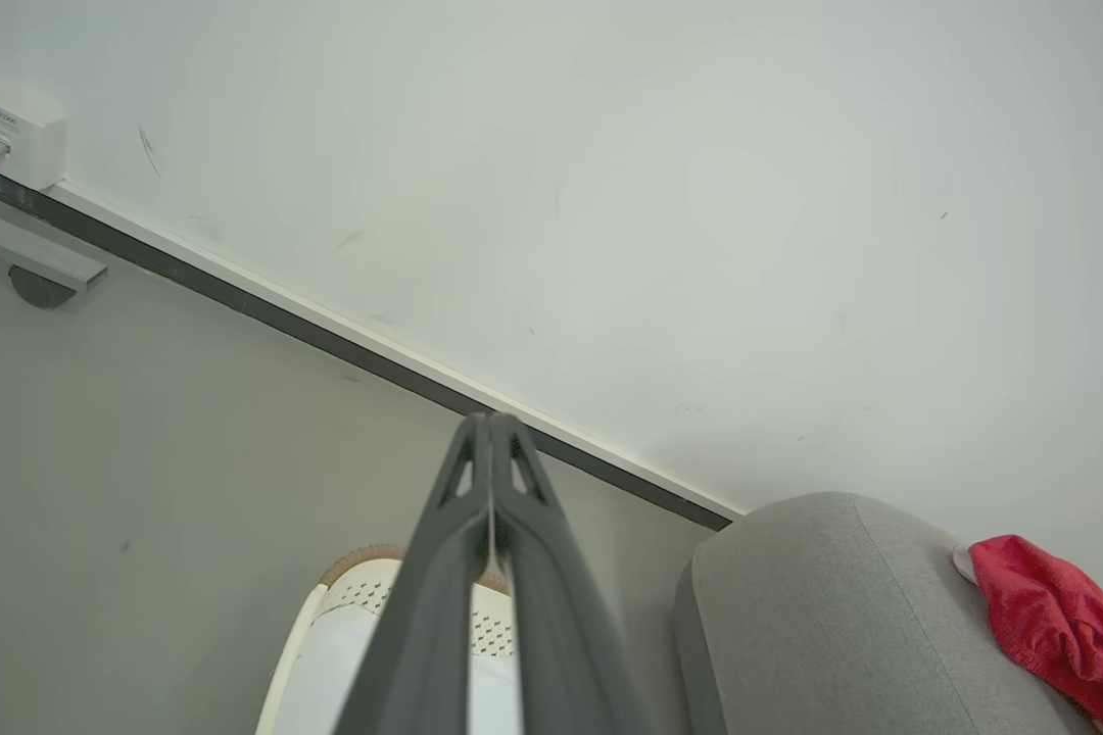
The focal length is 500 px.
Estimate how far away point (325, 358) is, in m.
0.770
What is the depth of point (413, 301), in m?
0.713
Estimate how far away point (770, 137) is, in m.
0.543
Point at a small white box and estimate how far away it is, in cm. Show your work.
Pixel: (13, 115)
Opposite edges: (16, 87), (16, 181)
Span in the image = 181 - 87 = 94 px
Actual span ≈ 10.9 cm
Distance = focal length * actual span / span in the image = 500 * 10.9 / 94 = 58.0 cm
